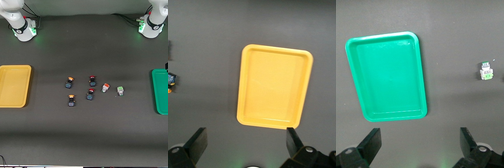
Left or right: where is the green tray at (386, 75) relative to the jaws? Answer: left
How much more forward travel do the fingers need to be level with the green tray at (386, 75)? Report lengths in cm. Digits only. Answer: 37.0
